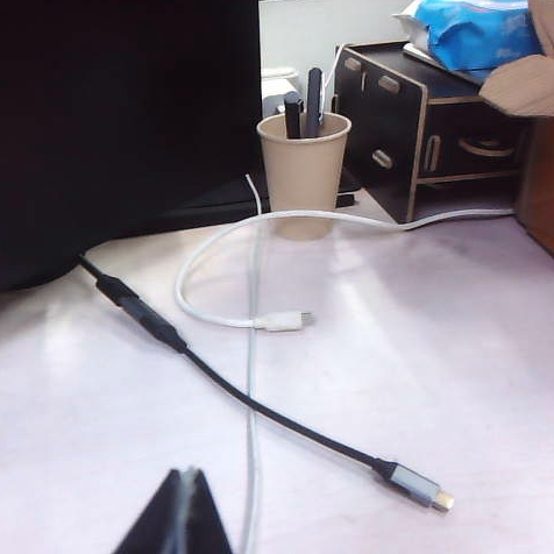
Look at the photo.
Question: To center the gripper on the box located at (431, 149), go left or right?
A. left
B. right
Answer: B

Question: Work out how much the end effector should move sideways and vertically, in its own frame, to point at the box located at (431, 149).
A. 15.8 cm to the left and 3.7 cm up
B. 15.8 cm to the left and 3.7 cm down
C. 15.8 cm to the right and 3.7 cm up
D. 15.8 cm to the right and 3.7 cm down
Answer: D

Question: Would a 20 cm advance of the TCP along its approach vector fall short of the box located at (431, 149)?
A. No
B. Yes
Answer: B

